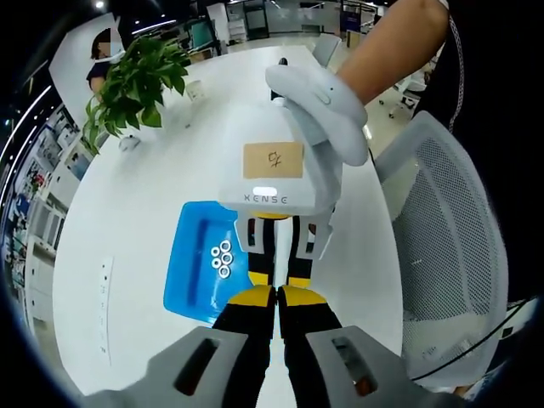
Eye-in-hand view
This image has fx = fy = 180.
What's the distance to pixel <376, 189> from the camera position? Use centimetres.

29.5 centimetres.

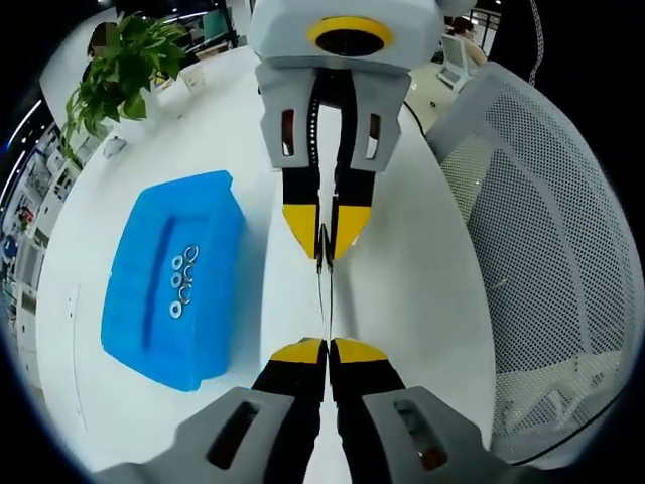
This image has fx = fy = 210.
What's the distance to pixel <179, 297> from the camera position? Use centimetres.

15.6 centimetres.

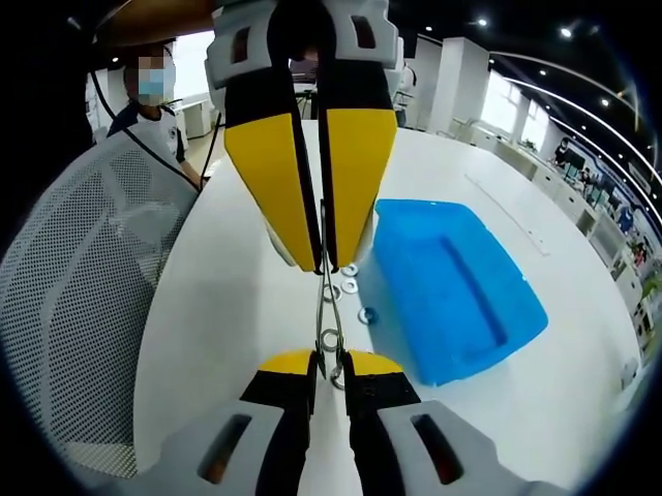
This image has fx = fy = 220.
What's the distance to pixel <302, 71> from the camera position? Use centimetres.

73.2 centimetres.

